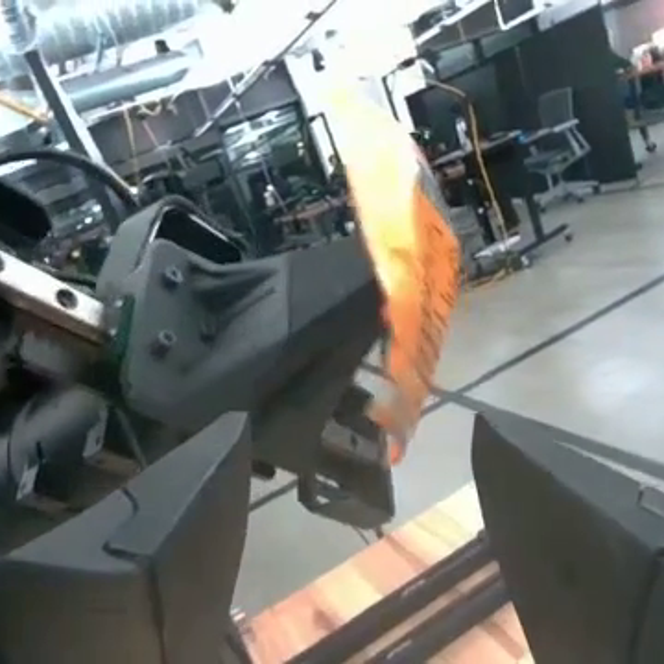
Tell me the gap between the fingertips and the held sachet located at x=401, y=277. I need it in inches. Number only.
1.4

